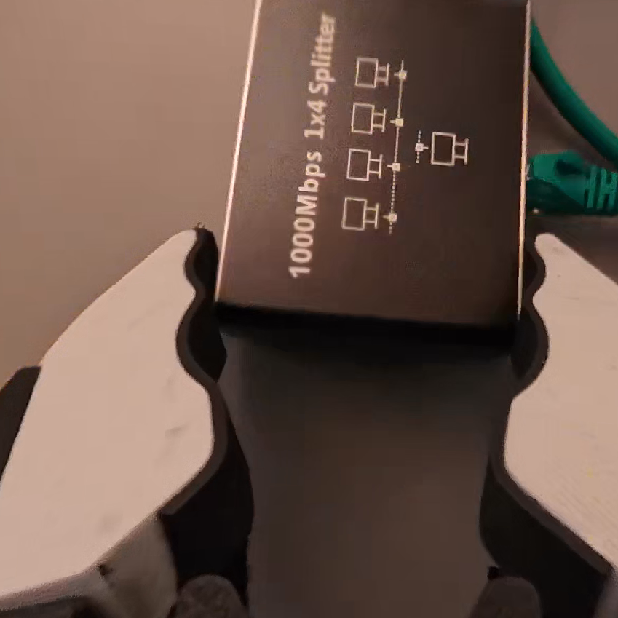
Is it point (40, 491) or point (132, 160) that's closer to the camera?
point (40, 491)
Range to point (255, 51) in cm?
about 12.9 cm
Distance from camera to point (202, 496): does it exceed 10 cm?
no
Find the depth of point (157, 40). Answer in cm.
about 16.4 cm
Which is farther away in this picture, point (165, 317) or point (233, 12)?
point (233, 12)
